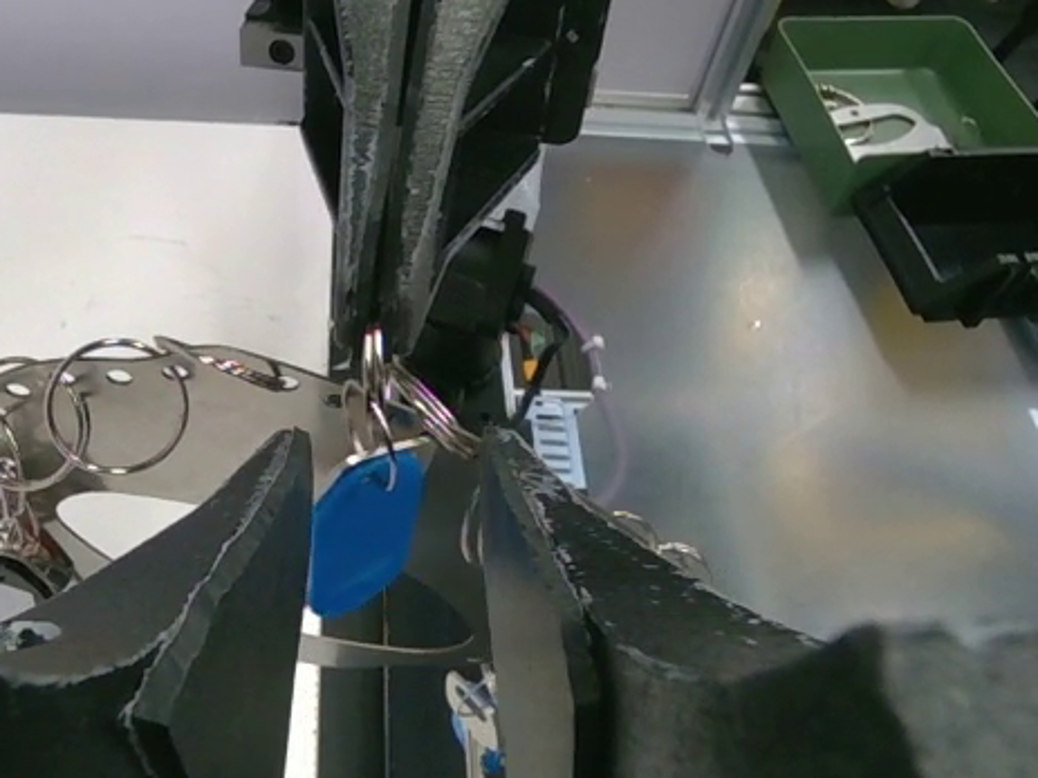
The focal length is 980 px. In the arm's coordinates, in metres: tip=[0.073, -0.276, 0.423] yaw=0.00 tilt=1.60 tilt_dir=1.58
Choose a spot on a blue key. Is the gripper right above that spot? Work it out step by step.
Blue key: pixel (364, 536)
Spot straight below the gripper: (386, 558)
Error right in the picture ≈ -0.005 m
Error up in the picture ≈ 0.003 m
Picture right, in the arm's axes = (cos(yaw), sin(yaw)) = (cos(0.00), sin(0.00)) = (1.000, 0.000)
Picture up, in the arm's axes = (-sin(yaw), cos(yaw)) = (0.000, 1.000)
Move = error right * picture right + error up * picture up = -0.005 * (1.000, 0.000) + 0.003 * (0.000, 1.000) = (-0.005, 0.003) m
New position = tip + move = (0.073, -0.276) + (-0.005, 0.003) = (0.068, -0.273) m
Length of the move = sqrt((-0.005)^2 + 0.003^2) = 0.006 m
Lined up (within 0.02 m)? 0.006 < 0.02, so yes
